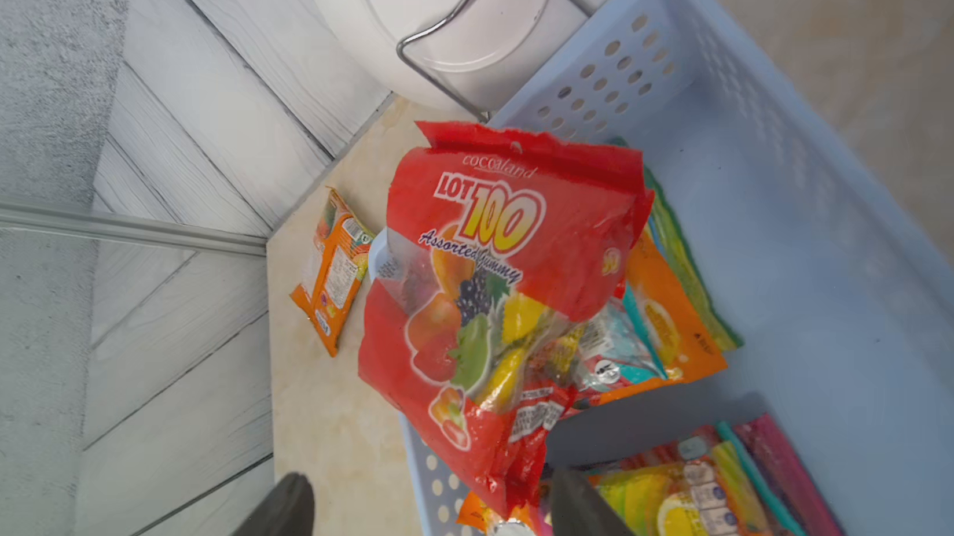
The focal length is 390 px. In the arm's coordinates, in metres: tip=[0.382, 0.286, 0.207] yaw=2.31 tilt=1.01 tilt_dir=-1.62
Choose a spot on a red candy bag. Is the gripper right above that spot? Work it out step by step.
Red candy bag: at (516, 212)
Spot straight below the gripper: (682, 402)
Error right in the image ≈ -0.021 m
Error up in the image ≈ 0.082 m
Image right, in the arm's axes = (cos(yaw), sin(yaw)) = (cos(2.31), sin(2.31)) = (-0.674, 0.739)
Image up, in the arm's axes = (-sin(yaw), cos(yaw)) = (-0.739, -0.674)
Move = error right * image right + error up * image up = -0.021 * (-0.674, 0.739) + 0.082 * (-0.739, -0.674) = (-0.046, -0.071) m
Goal = tip + move = (0.382, 0.286) + (-0.046, -0.071) = (0.336, 0.215) m
Length of the move = sqrt((-0.046)^2 + (-0.071)^2) = 0.085 m
Lined up (within 0.02 m)? 0.085 >= 0.02, so no
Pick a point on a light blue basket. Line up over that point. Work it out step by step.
Light blue basket: at (866, 359)
Spot straight below the gripper: (682, 402)
Error right in the image ≈ 0.072 m
Error up in the image ≈ 0.025 m
Image right, in the arm's axes = (cos(yaw), sin(yaw)) = (cos(2.31), sin(2.31)) = (-0.674, 0.739)
Image up, in the arm's axes = (-sin(yaw), cos(yaw)) = (-0.739, -0.674)
Move = error right * image right + error up * image up = 0.072 * (-0.674, 0.739) + 0.025 * (-0.739, -0.674) = (-0.067, 0.036) m
Goal = tip + move = (0.382, 0.286) + (-0.067, 0.036) = (0.315, 0.322) m
Length of the move = sqrt((-0.067)^2 + 0.036^2) = 0.076 m
Lined up before the move (within 0.02 m)? 0.076 >= 0.02, so no
